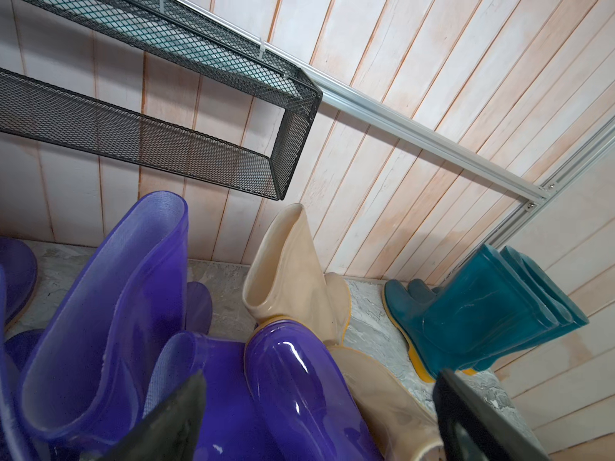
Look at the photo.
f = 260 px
Estimate the real-world distance between the spot at pixel 608,80 and the spot at pixel 575,423. Report lengths in cm. Number only.
70
the spot at pixel 608,80 further from lens than the spot at pixel 450,270
No.
Let me check the distance from the spot at pixel 532,203 to the spot at pixel 565,272. Report lengths in cm. Number only.
18
Figure out whether the spot at pixel 466,419 or the spot at pixel 585,263 is nearer the camera.
spot at pixel 466,419
How far away does the spot at pixel 565,272 sit from the point where this was shot? Report lengths in cm. Number only.
61
How far is it from the spot at pixel 450,270 over to the spot at pixel 585,263? Report lengths in cm. Number only.
31
